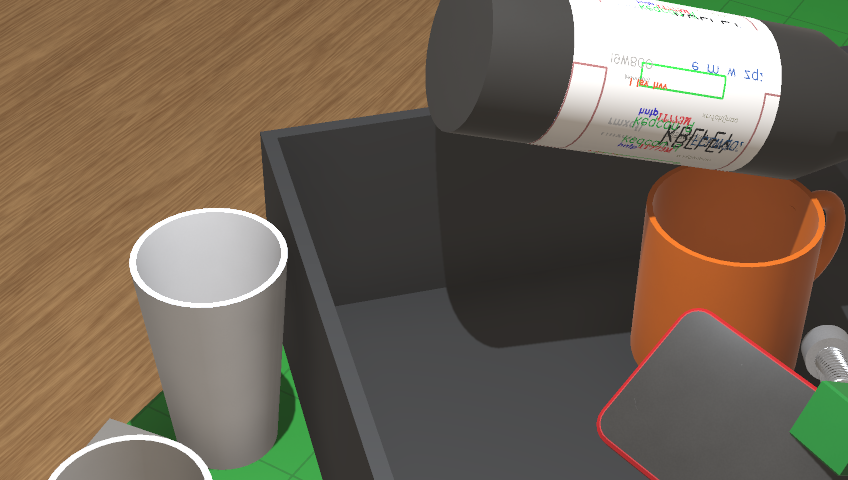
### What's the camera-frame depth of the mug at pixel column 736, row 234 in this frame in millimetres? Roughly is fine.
830 millimeters.

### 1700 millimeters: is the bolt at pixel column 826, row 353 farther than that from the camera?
No.

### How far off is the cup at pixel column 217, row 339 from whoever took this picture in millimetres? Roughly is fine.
697 millimeters.

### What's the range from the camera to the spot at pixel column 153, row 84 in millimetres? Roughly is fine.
2673 millimeters.

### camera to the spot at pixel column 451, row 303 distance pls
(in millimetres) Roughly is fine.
855 millimeters.

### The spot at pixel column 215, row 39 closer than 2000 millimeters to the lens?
No.

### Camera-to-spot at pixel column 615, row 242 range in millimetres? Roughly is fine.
879 millimeters.

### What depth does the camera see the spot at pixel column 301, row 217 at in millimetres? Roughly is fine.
724 millimeters.

